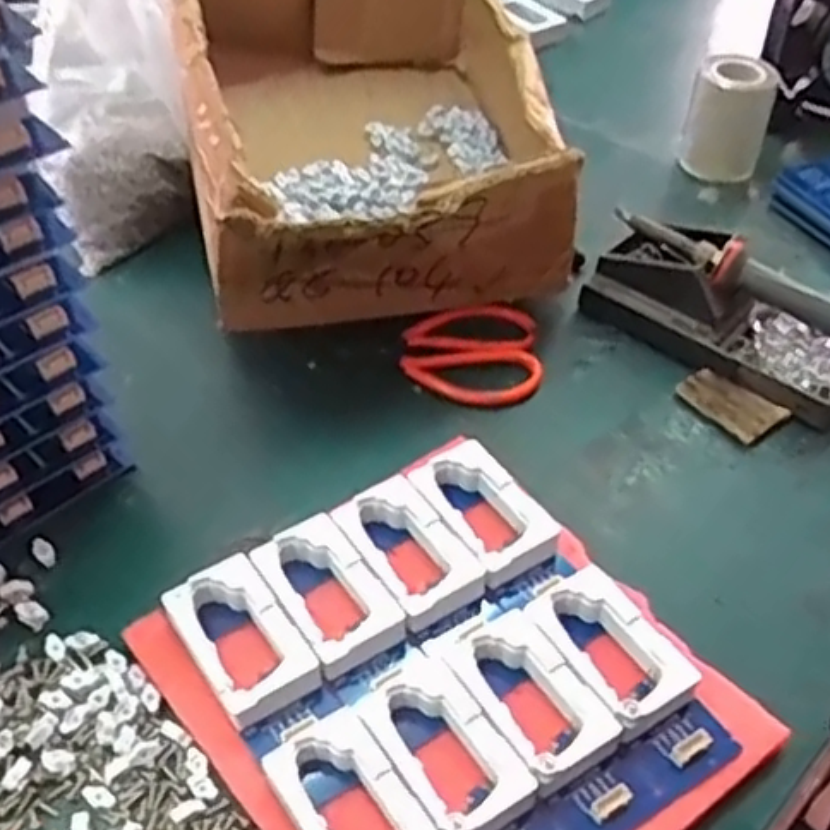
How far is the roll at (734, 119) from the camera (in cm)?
65.1
